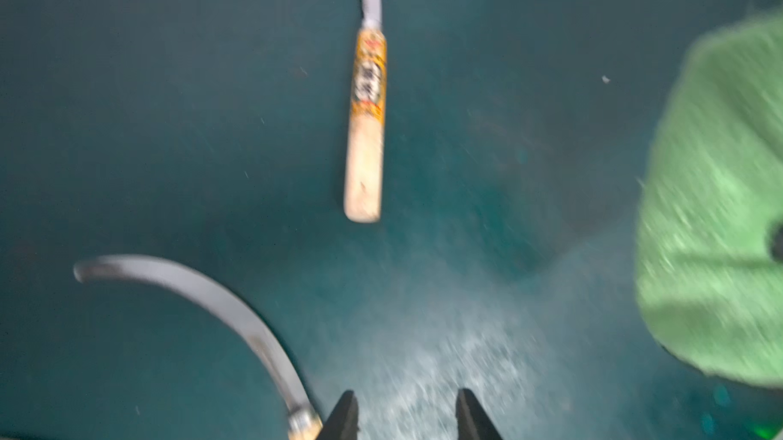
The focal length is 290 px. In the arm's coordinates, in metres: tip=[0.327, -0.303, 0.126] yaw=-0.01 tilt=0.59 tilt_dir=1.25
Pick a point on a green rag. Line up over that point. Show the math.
Green rag: at (729, 307)
Where the gripper would land: (377, 340)
Error right in the picture ~ 0.141 m
Error up in the picture ~ 0.028 m
Picture right, in the arm's axes = (cos(yaw), sin(yaw)) = (cos(-0.01), sin(-0.01)) = (1.000, -0.010)
Picture up, in the arm's axes = (-sin(yaw), cos(yaw)) = (0.010, 1.000)
Move = error right * picture right + error up * picture up = 0.141 * (1.000, -0.010) + 0.028 * (0.010, 1.000) = (0.141, 0.027) m
New position = tip + move = (0.327, -0.303) + (0.141, 0.027) = (0.468, -0.276) m
Distance to move = sqrt(0.141**2 + 0.027**2) = 0.144 m
Lined up before the move (within 0.02 m)? 0.144 >= 0.02, so no
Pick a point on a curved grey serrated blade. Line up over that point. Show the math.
Curved grey serrated blade: at (164, 273)
Where the gripper would land: (377, 340)
Error right in the picture ~ -0.134 m
Error up in the picture ~ 0.045 m
Picture right, in the arm's axes = (cos(yaw), sin(yaw)) = (cos(-0.01), sin(-0.01)) = (1.000, -0.010)
Picture up, in the arm's axes = (-sin(yaw), cos(yaw)) = (0.010, 1.000)
Move = error right * picture right + error up * picture up = -0.134 * (1.000, -0.010) + 0.045 * (0.010, 1.000) = (-0.134, 0.046) m
New position = tip + move = (0.327, -0.303) + (-0.134, 0.046) = (0.193, -0.257) m
Distance to move = sqrt((-0.134)**2 + 0.046**2) = 0.142 m
Lined up before the move (within 0.02 m)? 0.142 >= 0.02, so no
